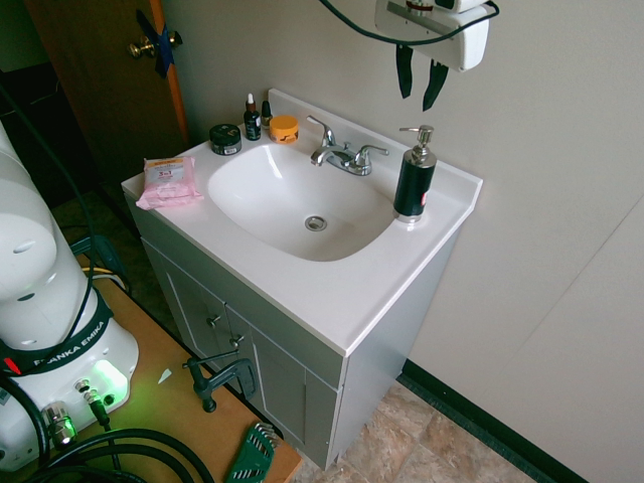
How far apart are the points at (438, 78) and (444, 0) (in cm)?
12.2
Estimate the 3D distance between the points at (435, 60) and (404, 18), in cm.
7.9
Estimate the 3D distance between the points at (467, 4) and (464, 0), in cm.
0.7
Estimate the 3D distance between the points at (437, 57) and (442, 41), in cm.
3.2
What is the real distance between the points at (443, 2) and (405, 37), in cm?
11.0
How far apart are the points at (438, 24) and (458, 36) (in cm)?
4.1
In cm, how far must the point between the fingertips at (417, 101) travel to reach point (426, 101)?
3.8
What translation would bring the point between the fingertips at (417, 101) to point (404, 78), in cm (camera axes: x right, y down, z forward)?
-2.5, -3.3, -1.3
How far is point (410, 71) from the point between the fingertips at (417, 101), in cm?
4.9
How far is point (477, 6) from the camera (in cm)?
49.6
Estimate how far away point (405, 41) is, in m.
0.622
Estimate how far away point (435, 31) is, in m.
0.555
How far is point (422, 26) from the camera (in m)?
0.570
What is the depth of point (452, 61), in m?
0.555
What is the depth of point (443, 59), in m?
0.567
